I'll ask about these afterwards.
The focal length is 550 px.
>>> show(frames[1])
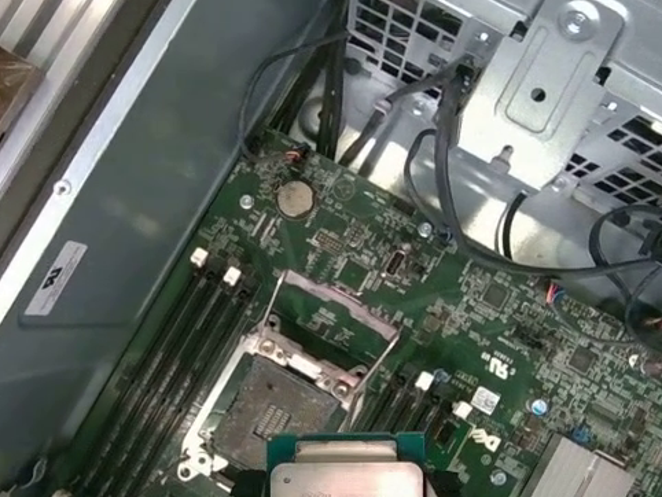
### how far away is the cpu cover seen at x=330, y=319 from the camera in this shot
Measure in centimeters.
30.0 cm.

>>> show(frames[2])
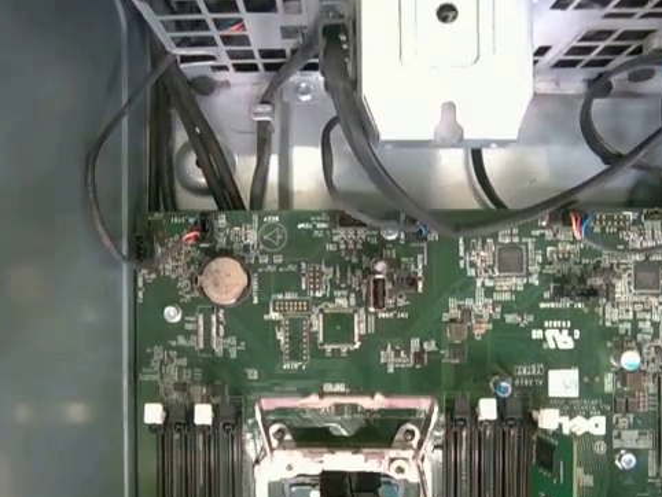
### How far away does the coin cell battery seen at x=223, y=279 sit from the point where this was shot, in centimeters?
22.9 cm.

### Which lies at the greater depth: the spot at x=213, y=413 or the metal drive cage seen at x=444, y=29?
The spot at x=213, y=413.

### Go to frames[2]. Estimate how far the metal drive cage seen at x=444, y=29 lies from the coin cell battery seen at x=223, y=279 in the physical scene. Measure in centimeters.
12.9 cm.

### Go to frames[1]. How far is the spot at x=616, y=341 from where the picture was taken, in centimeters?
29.7 cm.

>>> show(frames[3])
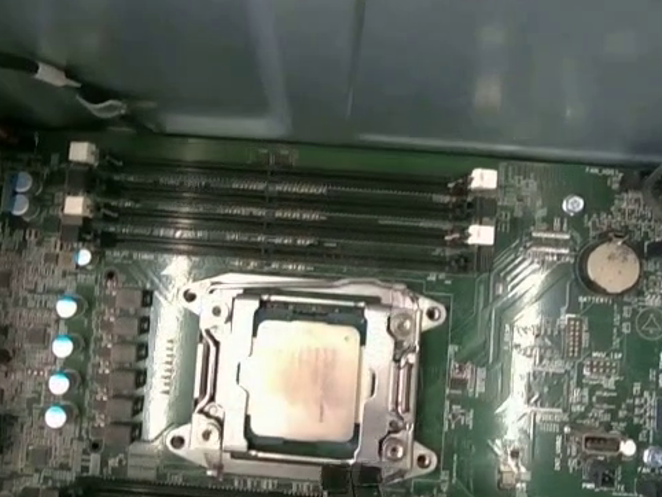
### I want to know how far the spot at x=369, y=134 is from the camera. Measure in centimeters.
20.9 cm.

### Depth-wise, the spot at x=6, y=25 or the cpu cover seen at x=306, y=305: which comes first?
The spot at x=6, y=25.

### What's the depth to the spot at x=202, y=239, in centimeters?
21.0 cm.

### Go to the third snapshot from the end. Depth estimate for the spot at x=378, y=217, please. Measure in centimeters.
30.8 cm.

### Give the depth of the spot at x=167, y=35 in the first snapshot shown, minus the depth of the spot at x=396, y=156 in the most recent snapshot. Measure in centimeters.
-5.1 cm.

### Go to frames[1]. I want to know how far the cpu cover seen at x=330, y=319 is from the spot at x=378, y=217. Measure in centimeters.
6.3 cm.

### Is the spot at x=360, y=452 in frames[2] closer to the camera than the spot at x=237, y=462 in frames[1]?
Yes.

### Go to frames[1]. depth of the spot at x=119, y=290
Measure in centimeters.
25.2 cm.

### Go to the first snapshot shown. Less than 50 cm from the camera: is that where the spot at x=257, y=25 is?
Yes.

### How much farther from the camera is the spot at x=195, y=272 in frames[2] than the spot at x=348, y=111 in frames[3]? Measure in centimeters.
4.1 cm.

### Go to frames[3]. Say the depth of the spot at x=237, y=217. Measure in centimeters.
21.1 cm.

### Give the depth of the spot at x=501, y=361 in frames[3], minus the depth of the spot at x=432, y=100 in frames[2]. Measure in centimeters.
5.2 cm.

